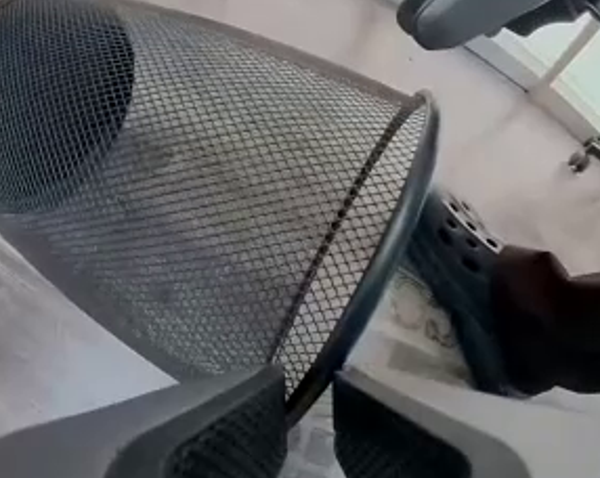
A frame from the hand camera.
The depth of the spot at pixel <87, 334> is 0.236 meters.
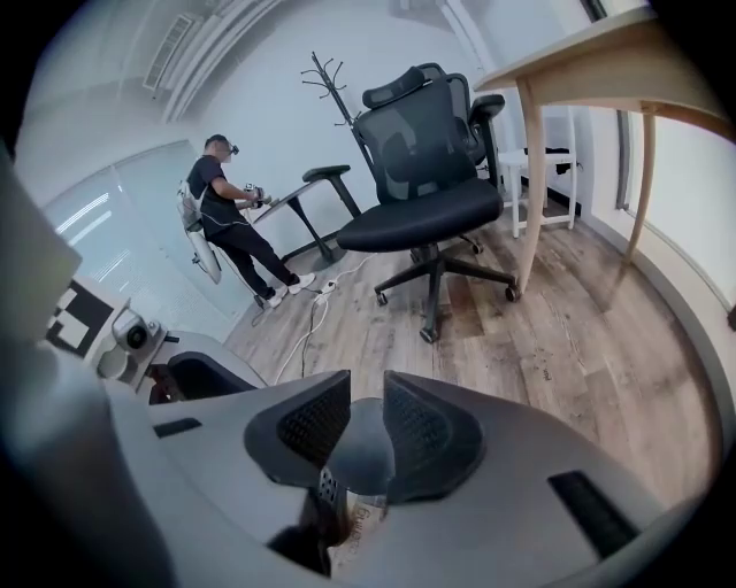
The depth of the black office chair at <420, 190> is 0.716 meters.
